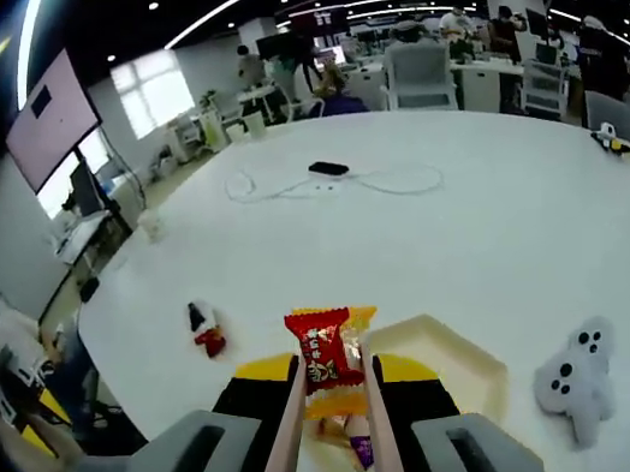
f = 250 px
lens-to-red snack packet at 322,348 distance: 106 mm
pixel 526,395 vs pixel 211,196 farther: pixel 211,196
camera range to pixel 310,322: 113 mm
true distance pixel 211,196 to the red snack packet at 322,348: 739 mm
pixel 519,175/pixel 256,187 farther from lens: pixel 256,187
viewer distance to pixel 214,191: 763 mm
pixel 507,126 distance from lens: 605 mm
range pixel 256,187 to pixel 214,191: 183 mm
